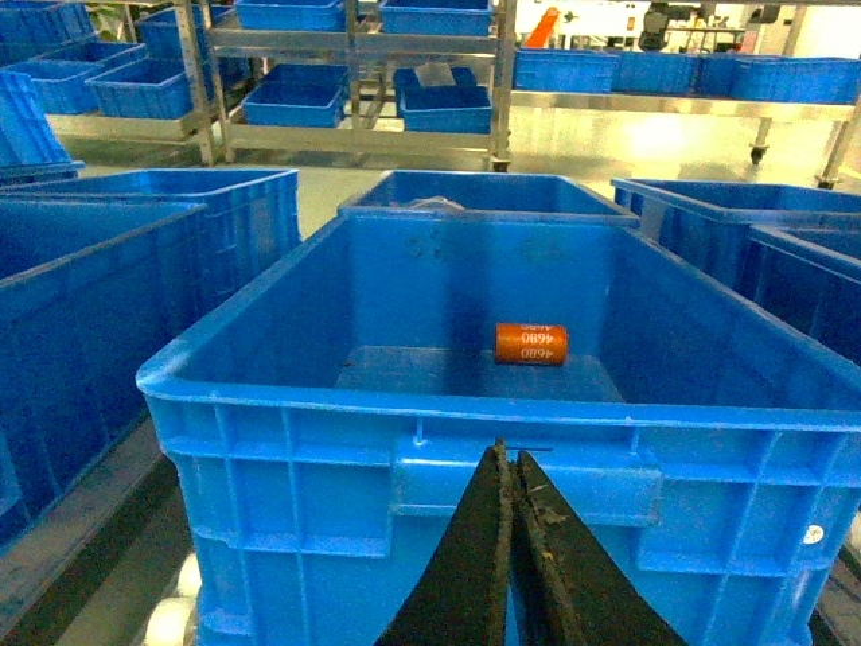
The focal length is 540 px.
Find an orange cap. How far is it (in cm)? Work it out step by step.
Pixel: (521, 343)
Edges: (495, 342), (566, 346)
Size in pixels = sqrt((566 - 495)^2 + (346 - 342)^2) = 71 px
True size ≈ 7.8 cm
Distance from the camera = focal length * true size / size in pixels = 540 * 7.8 / 71 = 59.3 cm
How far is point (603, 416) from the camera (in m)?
0.196
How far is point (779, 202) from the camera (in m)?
0.889
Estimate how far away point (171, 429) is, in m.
0.216
